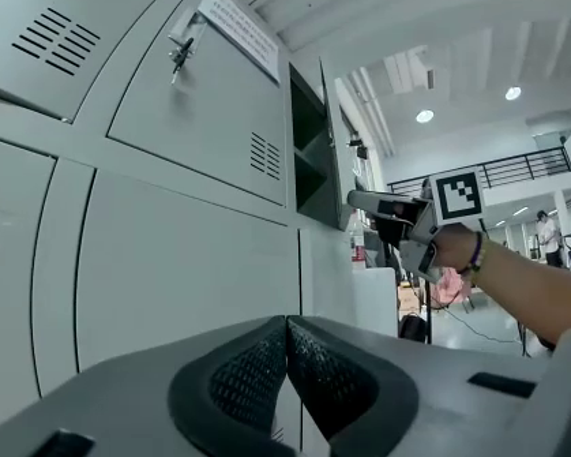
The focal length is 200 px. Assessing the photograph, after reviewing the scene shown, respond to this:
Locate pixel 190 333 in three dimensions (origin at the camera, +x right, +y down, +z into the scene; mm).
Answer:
(-89, 100, 172)

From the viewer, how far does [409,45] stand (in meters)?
0.959

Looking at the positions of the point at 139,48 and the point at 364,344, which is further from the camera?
the point at 139,48

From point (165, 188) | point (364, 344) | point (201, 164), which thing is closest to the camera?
point (364, 344)

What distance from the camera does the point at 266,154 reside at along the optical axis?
311mm

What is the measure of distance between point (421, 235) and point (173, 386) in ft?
0.950

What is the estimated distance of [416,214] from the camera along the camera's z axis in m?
0.257

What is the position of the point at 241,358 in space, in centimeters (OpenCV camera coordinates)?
(-1.7, 5.2, 7.4)

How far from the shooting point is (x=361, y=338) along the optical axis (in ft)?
0.274

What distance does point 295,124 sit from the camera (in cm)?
68.2

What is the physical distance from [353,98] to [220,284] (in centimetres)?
478.9

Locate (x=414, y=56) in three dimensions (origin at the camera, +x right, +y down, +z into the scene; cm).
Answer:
(267.5, -347.2, 301.2)

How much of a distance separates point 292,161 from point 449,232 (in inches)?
11.12

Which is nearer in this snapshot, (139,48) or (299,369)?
(299,369)

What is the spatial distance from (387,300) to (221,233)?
0.945m

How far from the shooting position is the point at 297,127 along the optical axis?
698mm

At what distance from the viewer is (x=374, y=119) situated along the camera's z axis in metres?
4.557

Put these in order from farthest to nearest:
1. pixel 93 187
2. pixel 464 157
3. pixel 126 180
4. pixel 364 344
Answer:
pixel 464 157 > pixel 126 180 > pixel 93 187 > pixel 364 344

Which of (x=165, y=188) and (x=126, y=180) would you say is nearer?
(x=126, y=180)

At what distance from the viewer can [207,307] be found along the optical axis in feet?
0.635

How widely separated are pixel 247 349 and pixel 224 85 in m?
0.315

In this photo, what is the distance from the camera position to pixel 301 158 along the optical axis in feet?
1.774

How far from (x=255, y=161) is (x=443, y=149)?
22.451ft
